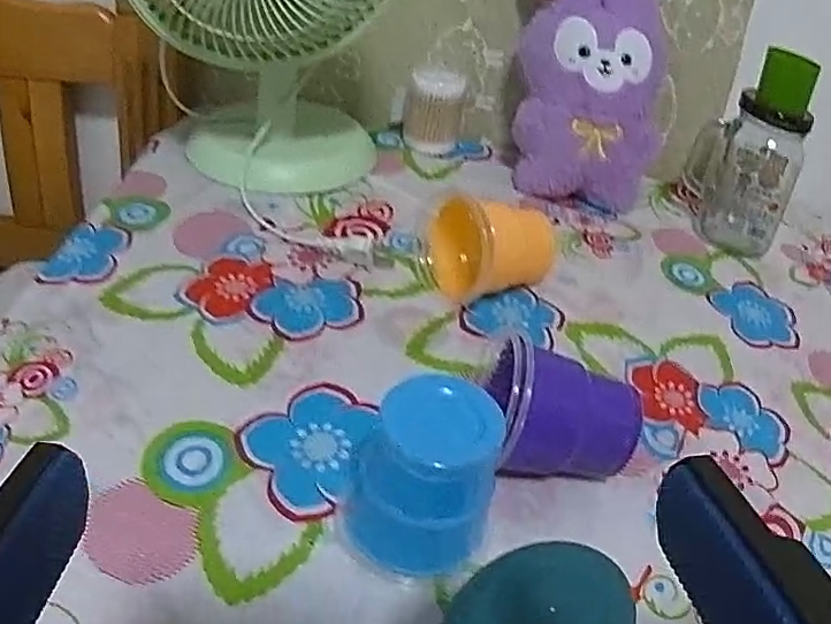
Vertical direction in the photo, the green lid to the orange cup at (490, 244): down.
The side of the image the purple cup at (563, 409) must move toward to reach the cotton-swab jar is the left.
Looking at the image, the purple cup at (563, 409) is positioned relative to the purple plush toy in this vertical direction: down.
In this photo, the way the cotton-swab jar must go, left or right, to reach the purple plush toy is right.
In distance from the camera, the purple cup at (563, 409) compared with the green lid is closer.
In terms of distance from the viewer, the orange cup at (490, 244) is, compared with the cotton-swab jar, closer.
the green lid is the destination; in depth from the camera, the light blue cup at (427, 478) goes farther
